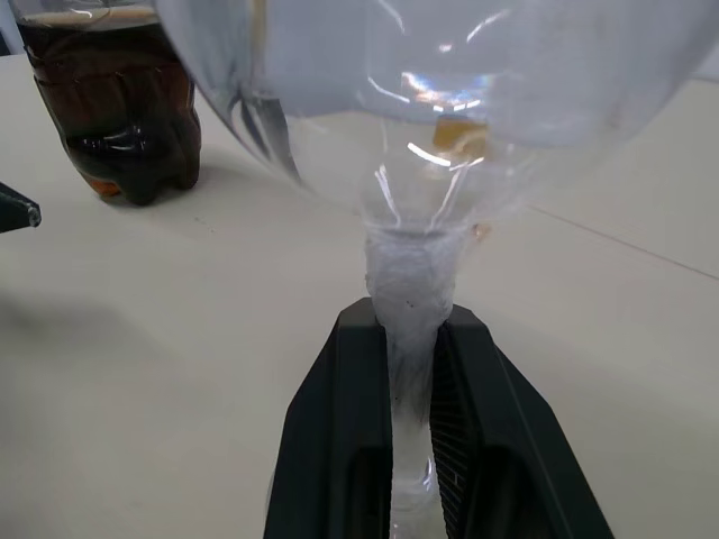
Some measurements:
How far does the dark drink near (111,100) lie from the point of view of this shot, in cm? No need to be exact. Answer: roughly 22 cm
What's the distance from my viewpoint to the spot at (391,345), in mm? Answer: roughly 77 mm
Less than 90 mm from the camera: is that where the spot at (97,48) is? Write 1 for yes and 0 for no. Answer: 0
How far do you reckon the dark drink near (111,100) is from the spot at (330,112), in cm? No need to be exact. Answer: roughly 17 cm
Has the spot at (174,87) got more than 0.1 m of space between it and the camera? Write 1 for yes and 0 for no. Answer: 1
